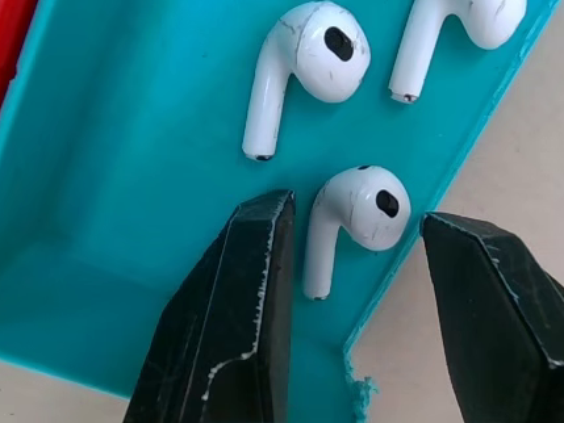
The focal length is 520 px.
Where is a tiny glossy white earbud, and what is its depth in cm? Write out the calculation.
Location: (363, 200)
Edge pixels: (305, 255), (402, 182)
Span in the image = √((402 - 305)² + (255 - 182)²) = 121 px
Physical span ≈ 2.4 cm
Depth = focal length × physical span / span in the image = 520 × 2.4 / 121 = 10.3 cm
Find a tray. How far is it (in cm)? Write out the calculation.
Location: (115, 168)
Edge pixels: (33, 23), (456, 170)
Span in the image = √((456 - 33)² + (170 - 23)²) = 448 px
Physical span ≈ 7.8 cm
Depth = focal length × physical span / span in the image = 520 × 7.8 / 448 = 9.1 cm
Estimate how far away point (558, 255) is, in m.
0.115
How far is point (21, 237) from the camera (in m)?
0.085
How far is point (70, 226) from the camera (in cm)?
9.7
